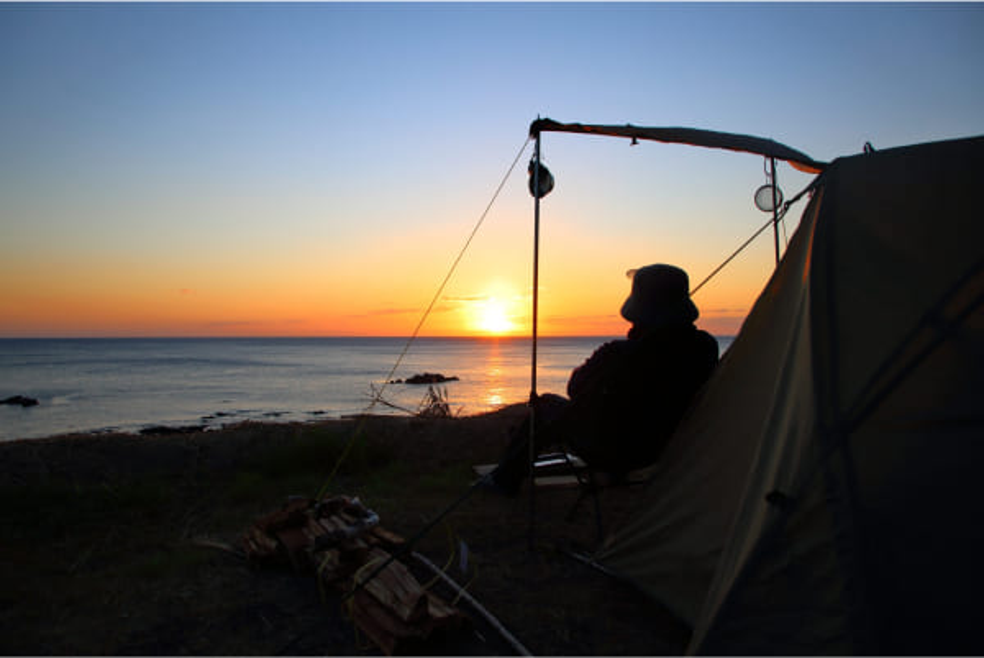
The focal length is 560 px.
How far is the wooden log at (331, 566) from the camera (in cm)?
334.4
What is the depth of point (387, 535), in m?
3.729
